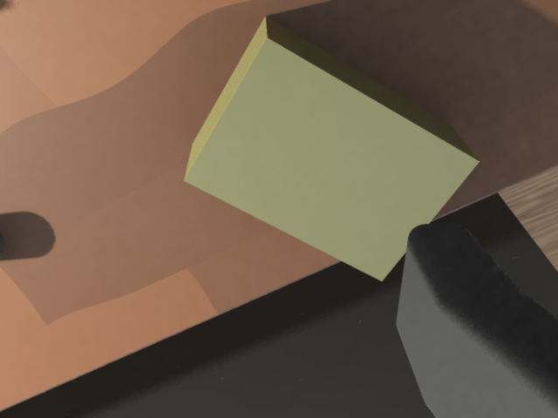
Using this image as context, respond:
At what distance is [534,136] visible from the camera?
23.5cm

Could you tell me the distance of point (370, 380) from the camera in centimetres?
64.6

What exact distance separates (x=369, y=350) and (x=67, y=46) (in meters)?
0.54

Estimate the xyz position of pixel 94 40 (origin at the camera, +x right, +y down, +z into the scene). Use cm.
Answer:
(-6.3, -5.7, 21.2)

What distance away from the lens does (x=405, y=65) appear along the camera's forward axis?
221 mm

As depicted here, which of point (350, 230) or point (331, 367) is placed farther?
point (331, 367)

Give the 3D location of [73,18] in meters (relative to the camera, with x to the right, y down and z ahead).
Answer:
(-0.069, -0.064, 0.209)

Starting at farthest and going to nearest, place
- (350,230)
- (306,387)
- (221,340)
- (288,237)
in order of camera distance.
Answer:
(221,340) > (306,387) > (288,237) > (350,230)

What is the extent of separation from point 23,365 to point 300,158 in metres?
0.17

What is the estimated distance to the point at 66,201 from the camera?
0.24 metres

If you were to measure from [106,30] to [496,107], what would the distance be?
0.453 feet

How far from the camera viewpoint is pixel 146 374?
2.781ft

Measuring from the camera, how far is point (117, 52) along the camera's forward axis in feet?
0.70

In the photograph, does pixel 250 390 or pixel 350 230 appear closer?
pixel 350 230

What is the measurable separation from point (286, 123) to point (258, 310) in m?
0.67

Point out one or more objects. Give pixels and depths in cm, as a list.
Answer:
- block [326,152]: 20.0 cm

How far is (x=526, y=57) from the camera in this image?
22.1cm

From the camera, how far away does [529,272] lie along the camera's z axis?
66.7 cm
